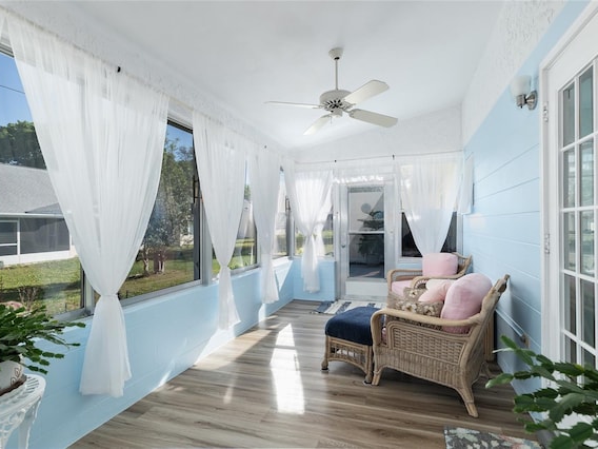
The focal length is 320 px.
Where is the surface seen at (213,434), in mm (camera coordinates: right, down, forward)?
(-523, 1290, 2007)

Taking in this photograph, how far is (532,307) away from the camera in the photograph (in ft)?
6.82

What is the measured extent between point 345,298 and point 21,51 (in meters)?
4.69

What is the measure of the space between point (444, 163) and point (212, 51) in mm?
3526

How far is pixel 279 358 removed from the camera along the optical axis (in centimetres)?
309

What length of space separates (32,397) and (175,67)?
95.1 inches

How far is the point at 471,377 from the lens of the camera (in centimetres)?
222

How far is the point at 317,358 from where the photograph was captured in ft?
10.1

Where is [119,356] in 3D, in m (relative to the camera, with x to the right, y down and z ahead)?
(-1.12, 0.83, 2.07)

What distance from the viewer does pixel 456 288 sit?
2238mm

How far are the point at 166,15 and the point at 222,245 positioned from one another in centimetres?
194

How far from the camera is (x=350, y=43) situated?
104 inches

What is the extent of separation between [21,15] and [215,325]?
2.70 metres

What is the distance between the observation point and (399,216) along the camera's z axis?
499 centimetres

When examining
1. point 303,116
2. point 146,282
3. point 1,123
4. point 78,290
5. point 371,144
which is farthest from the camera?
point 371,144

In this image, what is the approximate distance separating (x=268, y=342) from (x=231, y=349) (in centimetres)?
41

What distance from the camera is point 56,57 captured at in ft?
6.20

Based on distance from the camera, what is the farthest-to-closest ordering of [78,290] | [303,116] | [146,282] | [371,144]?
[371,144], [303,116], [146,282], [78,290]

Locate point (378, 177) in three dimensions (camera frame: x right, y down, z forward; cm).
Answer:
(127, -74, 508)

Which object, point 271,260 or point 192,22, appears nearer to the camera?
point 192,22

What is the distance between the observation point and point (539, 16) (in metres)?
1.88

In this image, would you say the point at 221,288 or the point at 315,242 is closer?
the point at 221,288

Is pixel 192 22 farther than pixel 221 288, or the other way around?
pixel 221 288
